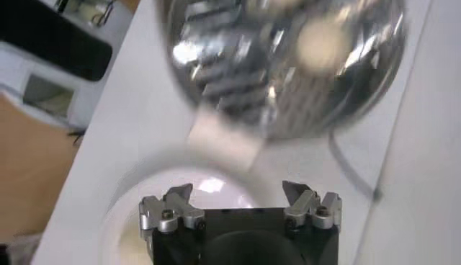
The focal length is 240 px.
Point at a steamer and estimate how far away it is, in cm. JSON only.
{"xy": [289, 65], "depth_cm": 32.7}
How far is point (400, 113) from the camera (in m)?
0.53
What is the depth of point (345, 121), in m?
0.27
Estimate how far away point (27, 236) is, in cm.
111.2
